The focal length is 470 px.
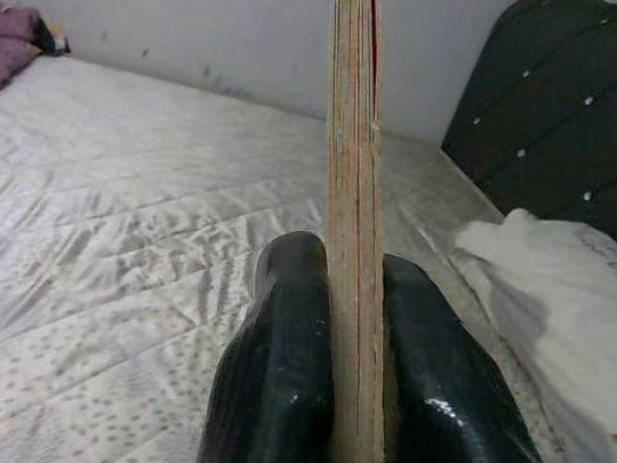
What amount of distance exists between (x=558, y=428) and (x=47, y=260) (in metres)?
0.741

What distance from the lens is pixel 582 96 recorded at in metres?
1.086

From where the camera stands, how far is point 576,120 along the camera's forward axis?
108.8 centimetres

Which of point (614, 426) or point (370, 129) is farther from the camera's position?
point (614, 426)

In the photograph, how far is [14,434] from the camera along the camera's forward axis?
435mm

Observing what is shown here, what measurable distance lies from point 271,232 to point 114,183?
30.3 centimetres

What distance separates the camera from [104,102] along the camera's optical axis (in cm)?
117.3

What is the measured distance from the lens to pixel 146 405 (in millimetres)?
497

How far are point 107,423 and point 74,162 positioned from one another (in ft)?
1.899

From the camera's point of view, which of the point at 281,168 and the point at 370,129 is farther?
the point at 281,168

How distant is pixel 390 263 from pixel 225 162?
1.019 metres

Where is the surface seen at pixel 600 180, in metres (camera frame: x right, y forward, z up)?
(0.636, 1.000, 0.112)

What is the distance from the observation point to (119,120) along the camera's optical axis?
1.101 m

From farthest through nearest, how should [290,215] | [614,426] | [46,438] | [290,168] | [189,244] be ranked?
[290,168] > [290,215] > [189,244] > [614,426] > [46,438]

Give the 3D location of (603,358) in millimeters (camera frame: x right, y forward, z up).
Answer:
(397, 616, -170)

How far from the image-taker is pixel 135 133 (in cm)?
107.0

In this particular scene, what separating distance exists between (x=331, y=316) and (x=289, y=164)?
1.114 metres

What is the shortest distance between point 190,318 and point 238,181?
445mm

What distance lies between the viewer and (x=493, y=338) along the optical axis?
78.7 cm

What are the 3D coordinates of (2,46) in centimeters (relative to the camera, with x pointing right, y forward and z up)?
(-78.6, 119.4, 47.6)

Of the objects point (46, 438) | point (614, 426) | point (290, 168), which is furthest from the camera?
point (290, 168)

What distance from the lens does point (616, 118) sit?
0.985 meters

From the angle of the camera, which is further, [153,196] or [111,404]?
[153,196]
